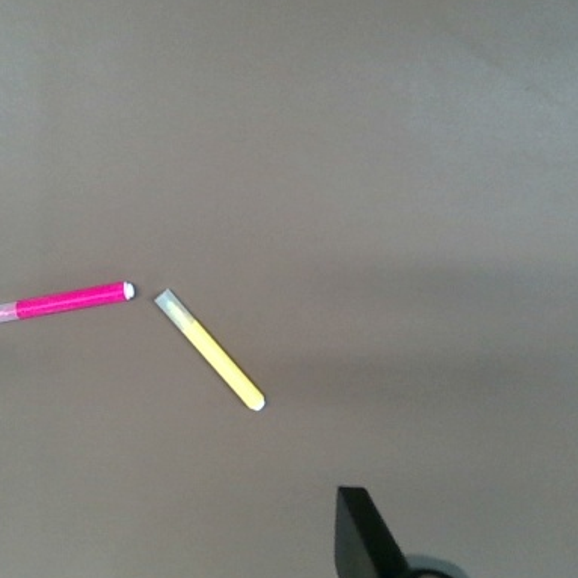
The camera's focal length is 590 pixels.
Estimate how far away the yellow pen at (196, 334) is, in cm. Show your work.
Actual size: about 13.3 cm
Edges: (160, 293), (261, 408)
Size in the image = sqrt((261 - 160)^2 + (408 - 293)^2) = 153 px
Depth = focal length * actual size / size in the image = 590 * 13.3 / 153 = 51.3 cm
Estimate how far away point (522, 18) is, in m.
0.452
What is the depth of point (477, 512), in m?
0.544
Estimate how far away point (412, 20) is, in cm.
45.0
